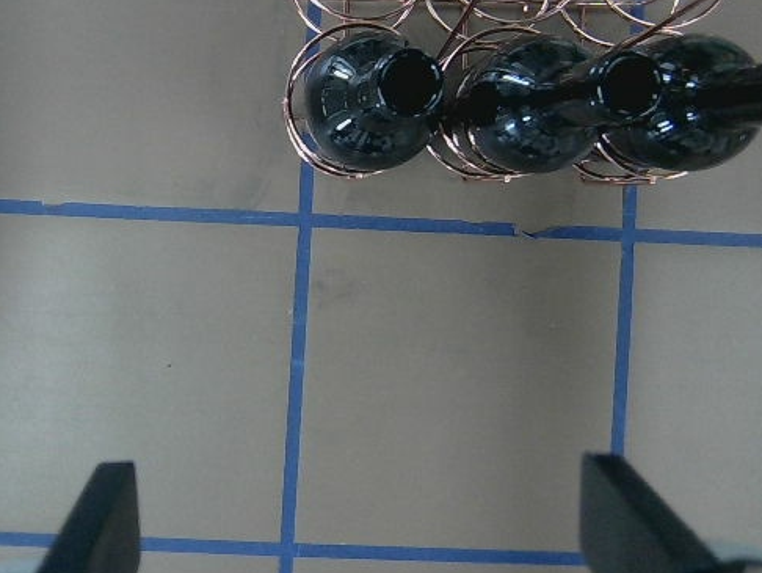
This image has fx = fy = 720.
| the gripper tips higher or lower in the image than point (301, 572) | Higher. |
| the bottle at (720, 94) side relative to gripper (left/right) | Right. |
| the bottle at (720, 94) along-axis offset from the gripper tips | 18.7 cm. |
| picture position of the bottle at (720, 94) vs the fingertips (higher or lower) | Higher. |
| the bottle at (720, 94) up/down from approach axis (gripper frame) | Up 9.3 cm. |
